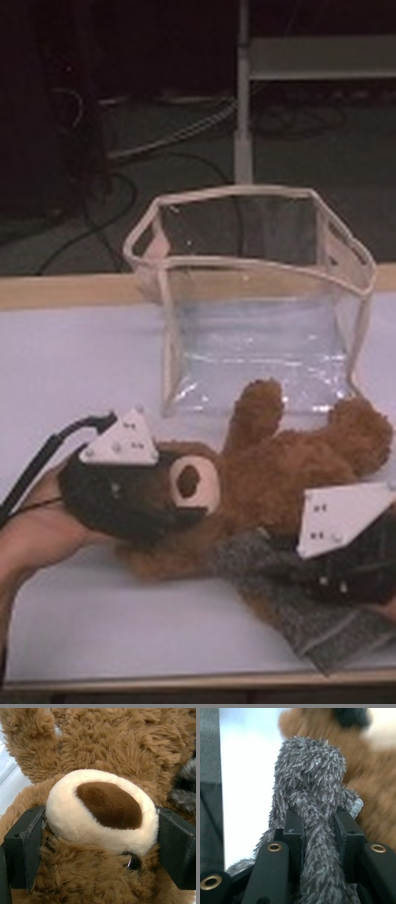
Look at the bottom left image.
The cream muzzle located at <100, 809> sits 89 mm from the camera.
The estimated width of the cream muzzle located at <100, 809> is 40 mm.
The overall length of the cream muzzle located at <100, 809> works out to 59 mm.
